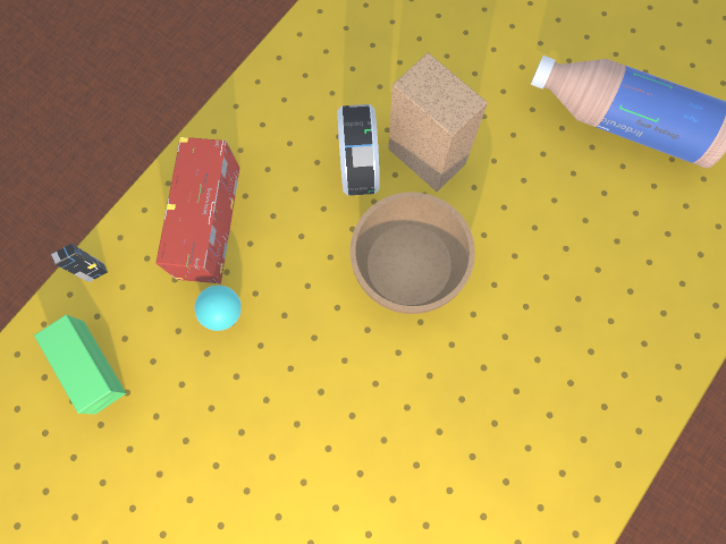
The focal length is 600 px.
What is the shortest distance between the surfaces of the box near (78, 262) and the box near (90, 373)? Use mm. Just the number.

39

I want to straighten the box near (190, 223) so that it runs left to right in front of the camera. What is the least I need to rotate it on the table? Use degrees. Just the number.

84

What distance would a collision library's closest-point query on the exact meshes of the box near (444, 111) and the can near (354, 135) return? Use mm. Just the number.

14

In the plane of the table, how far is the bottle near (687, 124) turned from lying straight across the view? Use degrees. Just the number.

24

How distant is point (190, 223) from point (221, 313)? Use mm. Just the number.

86

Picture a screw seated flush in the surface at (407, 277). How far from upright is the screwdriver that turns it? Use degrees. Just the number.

0

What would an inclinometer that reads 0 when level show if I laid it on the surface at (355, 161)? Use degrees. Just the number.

39

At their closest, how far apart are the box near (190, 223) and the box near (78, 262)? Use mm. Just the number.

70

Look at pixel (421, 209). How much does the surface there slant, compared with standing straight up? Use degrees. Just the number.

11

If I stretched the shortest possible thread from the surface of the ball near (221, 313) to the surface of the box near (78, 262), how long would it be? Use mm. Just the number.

103

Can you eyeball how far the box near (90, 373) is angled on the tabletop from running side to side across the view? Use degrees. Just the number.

55

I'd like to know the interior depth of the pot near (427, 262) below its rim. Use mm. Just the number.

47

